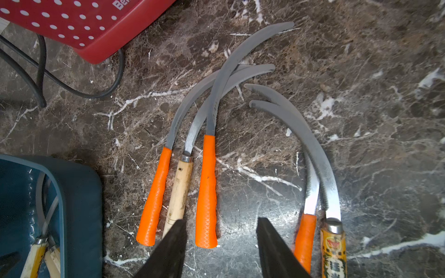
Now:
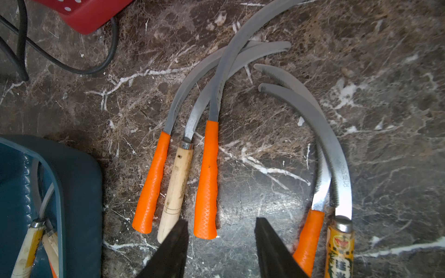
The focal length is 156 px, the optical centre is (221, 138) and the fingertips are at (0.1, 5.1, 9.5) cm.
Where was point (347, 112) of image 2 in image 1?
[328, 122]
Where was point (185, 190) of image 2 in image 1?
[186, 201]
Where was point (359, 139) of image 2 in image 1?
[341, 146]
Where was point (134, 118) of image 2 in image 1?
[138, 136]
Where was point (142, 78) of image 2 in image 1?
[145, 99]
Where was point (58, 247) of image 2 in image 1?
[60, 261]
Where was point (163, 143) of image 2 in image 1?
[165, 158]
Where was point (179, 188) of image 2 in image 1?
[180, 199]
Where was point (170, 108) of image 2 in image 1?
[171, 125]
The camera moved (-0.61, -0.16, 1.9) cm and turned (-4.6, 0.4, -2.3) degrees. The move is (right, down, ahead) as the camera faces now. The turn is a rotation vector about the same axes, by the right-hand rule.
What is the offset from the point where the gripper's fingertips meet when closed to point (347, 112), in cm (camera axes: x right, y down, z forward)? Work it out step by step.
Same point in image 1: (328, 122)
Lens distortion: small
With the camera's turn undone = (328, 122) rotated by (4.6, -0.4, 2.3) degrees = (328, 114)
Parallax in x = 328 − 347 = -19 px
Pixels from centre = 328 − 221 = 107 px
Depth = (focal length × move right − pixels from centre × move ahead) ÷ parallax = (156 × (-0.61) − 107 × 1.9) ÷ (-19) = (-95.16 − 203.3) ÷ (-19) = -298.46 ÷ (-19) = 15.7 cm
Right of the camera ≈ 12.7 cm
Down from the camera ≈ -2.4 cm
Offset = (right, down, depth) − fingertips = (12.7, -2.4, 15.7) − (0.1, 5.1, 9.5) = (12.6, -7.5, 6.2) cm
Would closing now pinch that exact spot? no
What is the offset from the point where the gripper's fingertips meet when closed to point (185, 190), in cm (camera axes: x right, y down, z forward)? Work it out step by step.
Same point in image 1: (186, 201)
Lens distortion: small
With the camera's turn undone = (186, 201) rotated by (4.6, -0.4, 2.3) degrees = (184, 186)
Parallax in y = 186 − 190 = -4 px, too small to triangulate
Estimated depth ≈ 22.9 cm
Right of the camera ≈ -5.3 cm
Down from the camera ≈ 7.2 cm
Offset = (right, down, depth) − fingertips = (-5.3, 7.2, 22.9) − (0.1, 5.1, 9.5) = (-5.4, 2.1, 13.4) cm
Would closing now pinch that exact spot? no
